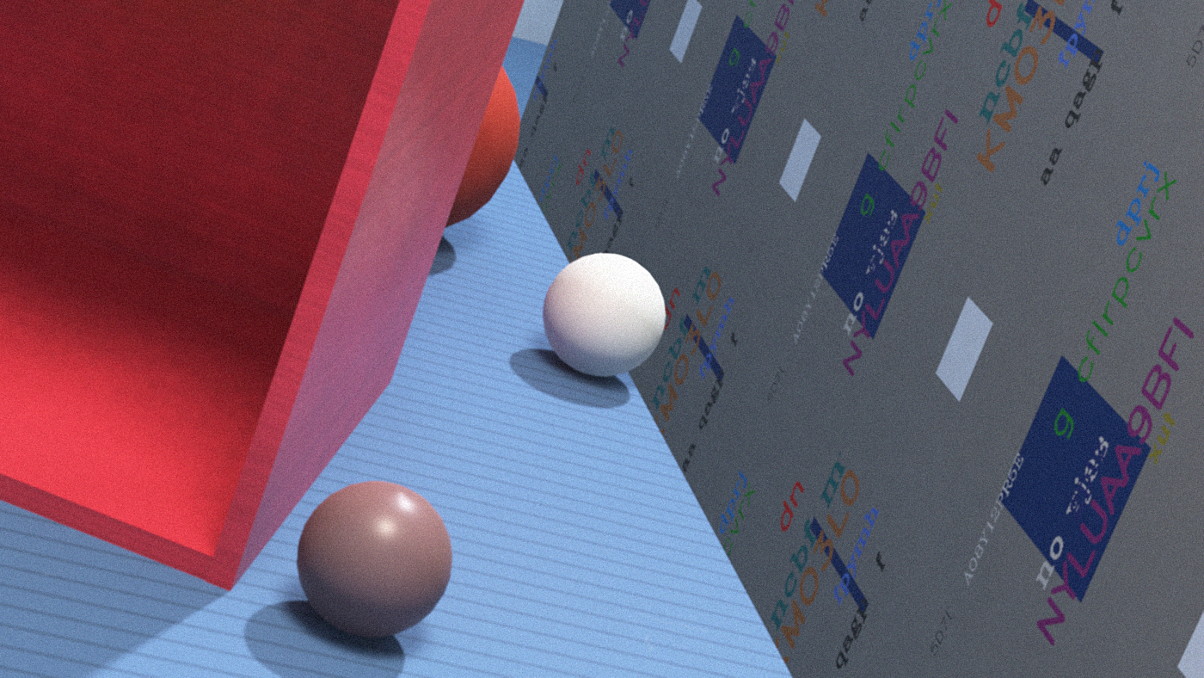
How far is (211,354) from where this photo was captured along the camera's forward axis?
70.7cm

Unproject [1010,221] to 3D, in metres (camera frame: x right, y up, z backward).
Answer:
(0.203, 0.058, -1.262)

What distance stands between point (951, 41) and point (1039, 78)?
120 mm

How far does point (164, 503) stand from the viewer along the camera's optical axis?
1.988 ft

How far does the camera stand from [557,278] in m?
0.817

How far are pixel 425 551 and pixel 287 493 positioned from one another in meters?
0.060

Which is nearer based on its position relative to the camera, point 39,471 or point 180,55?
point 39,471

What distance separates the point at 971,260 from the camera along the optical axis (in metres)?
1.293

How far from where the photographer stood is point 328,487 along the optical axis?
2.185 ft

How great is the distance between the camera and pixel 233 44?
0.734m

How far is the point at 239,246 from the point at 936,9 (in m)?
0.744

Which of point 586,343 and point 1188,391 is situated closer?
point 586,343

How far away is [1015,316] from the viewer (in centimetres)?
123.1

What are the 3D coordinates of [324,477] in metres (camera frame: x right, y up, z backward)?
(-0.073, -0.037, -0.672)

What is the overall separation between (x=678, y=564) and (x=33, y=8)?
0.248 m

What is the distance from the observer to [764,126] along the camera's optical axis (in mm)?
1626

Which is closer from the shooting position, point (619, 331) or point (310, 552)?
point (310, 552)
